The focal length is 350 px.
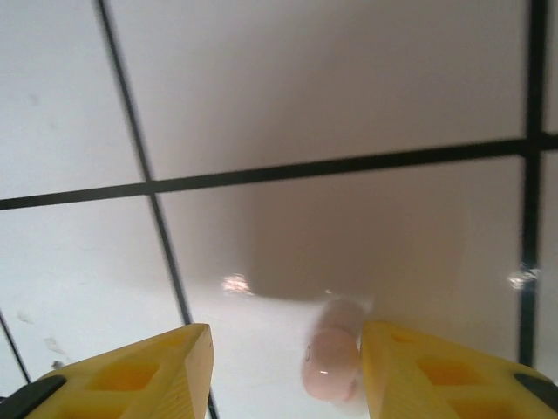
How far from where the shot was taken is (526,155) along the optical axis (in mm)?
73

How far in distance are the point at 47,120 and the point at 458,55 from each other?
4.66 inches

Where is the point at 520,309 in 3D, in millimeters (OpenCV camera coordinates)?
(59, 24, 84)

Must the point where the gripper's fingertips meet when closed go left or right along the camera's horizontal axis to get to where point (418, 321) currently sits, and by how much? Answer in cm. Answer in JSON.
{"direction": "right", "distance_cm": 3.6}

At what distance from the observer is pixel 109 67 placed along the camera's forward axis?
0.318ft

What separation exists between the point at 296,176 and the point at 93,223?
74 millimetres

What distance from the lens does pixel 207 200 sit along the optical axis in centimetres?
10.1

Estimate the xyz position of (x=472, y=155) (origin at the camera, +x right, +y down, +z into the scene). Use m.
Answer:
(0.043, -0.013, 0.076)

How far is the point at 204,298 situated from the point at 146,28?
0.08m

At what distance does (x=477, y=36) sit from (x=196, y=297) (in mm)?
103

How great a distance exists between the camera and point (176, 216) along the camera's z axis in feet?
0.35

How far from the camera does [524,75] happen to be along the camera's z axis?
0.07 meters

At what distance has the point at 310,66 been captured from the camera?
8.1 cm

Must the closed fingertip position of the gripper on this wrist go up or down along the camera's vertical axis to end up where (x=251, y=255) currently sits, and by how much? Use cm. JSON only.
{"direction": "up", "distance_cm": 2.2}

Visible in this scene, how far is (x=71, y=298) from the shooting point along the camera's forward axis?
0.439ft

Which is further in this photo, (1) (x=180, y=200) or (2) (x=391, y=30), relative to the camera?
(1) (x=180, y=200)

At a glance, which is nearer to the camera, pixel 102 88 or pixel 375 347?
pixel 375 347

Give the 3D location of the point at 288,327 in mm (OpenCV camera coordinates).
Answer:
(3, 35, 106)

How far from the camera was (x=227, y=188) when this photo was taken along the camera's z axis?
3.84 inches

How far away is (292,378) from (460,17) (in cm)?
10.8

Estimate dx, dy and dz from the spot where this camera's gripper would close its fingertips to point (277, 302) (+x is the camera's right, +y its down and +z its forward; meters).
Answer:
(-0.002, -0.007, 0.012)

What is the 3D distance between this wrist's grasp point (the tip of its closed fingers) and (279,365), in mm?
25

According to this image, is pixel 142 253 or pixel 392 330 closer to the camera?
pixel 392 330

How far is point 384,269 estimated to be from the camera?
9.1 cm

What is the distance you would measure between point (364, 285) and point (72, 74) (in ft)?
0.34
